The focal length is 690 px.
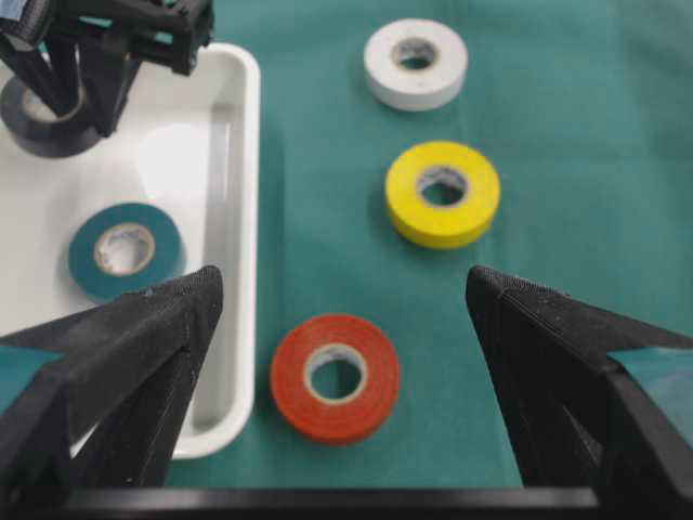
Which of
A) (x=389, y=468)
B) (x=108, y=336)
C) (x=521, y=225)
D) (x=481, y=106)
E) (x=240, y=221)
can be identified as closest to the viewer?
(x=108, y=336)

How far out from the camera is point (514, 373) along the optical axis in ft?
0.45

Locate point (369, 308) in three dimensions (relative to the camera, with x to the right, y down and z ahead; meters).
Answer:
(0.021, 0.033, 0.434)

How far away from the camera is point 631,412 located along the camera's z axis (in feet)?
0.29

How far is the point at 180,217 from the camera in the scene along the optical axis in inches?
18.52

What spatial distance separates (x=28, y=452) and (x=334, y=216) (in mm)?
387

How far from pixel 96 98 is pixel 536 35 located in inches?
13.62

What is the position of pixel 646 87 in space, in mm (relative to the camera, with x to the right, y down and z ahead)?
(233, -126, 515)

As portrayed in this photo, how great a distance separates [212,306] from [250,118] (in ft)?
1.05

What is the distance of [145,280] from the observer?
427mm

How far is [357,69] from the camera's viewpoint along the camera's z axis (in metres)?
0.53

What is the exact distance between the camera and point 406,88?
49.6 cm

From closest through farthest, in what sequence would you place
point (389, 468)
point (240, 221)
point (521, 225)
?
point (389, 468) < point (240, 221) < point (521, 225)

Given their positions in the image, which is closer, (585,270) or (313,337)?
(313,337)

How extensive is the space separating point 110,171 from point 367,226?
18.8cm

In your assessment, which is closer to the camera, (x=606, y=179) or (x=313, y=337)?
(x=313, y=337)

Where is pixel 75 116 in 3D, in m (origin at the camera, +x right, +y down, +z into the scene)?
(-0.149, -0.079, 0.392)

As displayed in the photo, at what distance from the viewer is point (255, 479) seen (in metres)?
0.39

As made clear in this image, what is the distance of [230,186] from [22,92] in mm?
143

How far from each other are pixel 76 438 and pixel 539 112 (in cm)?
47.0

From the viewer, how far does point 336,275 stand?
0.45 metres

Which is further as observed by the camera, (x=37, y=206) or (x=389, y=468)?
(x=37, y=206)

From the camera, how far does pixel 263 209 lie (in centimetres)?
47.3
